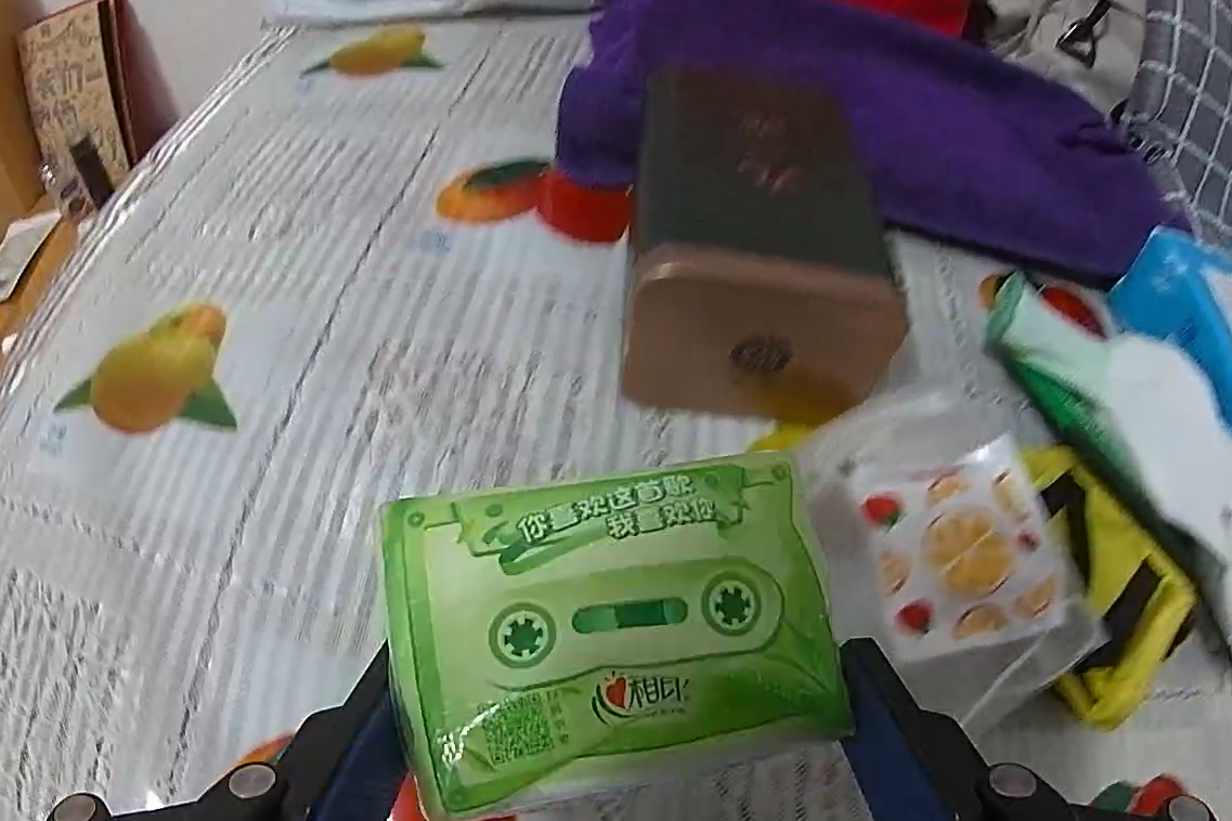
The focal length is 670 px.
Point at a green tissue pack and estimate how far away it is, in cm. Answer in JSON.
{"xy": [584, 638], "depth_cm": 9.2}
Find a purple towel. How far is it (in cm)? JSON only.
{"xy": [981, 154], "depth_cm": 32.9}
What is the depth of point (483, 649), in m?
0.092
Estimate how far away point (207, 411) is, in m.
0.199
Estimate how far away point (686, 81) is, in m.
0.215
